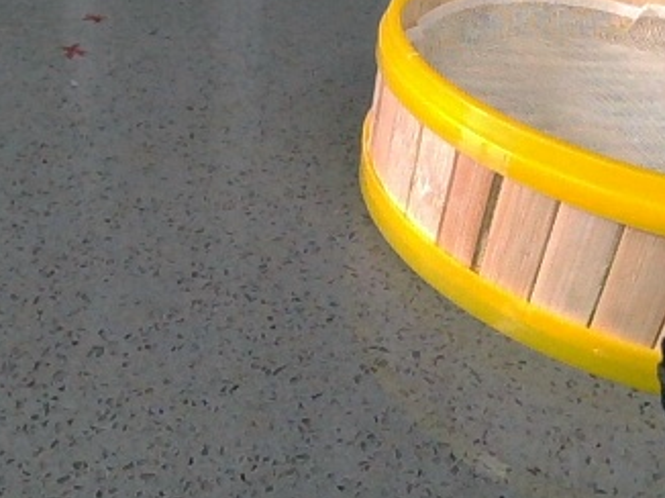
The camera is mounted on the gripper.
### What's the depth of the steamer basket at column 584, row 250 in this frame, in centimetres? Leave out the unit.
22.5

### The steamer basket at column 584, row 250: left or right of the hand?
right

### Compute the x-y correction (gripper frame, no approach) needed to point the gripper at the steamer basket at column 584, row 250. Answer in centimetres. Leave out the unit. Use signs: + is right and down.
(8.6, 5.7)

